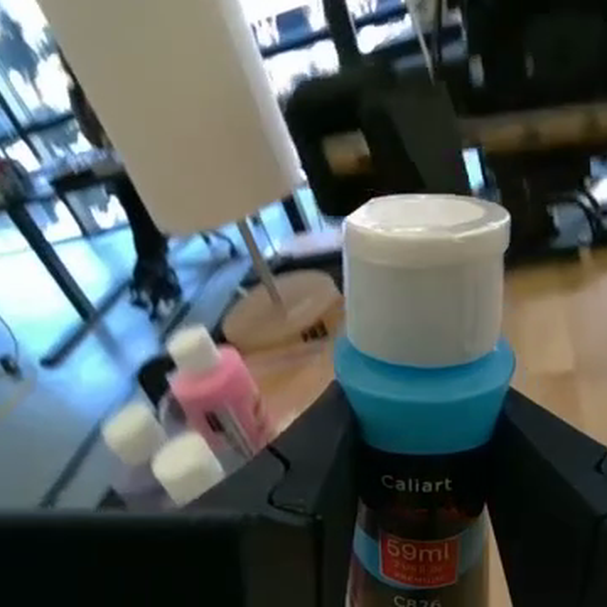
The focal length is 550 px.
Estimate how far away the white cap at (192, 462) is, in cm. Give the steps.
Actual span ≈ 2.6 cm
Endpoints: (162, 484), (210, 450)
Span in pixels = √((210 − 162)² + (484 − 450)²) = 59 px
Depth = focal length × actual span / span in pixels = 550 × 2.6 / 59 = 24.2 cm
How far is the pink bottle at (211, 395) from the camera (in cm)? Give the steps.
Actual span ≈ 4.8 cm
Endpoints: (183, 411), (249, 375)
Span in pixels = √((249 − 183)² + (411 − 375)²) = 75 px
Depth = focal length × actual span / span in pixels = 550 × 4.8 / 75 = 35.2 cm
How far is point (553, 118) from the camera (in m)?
0.189
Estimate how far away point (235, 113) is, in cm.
46.5
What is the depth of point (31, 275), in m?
3.630
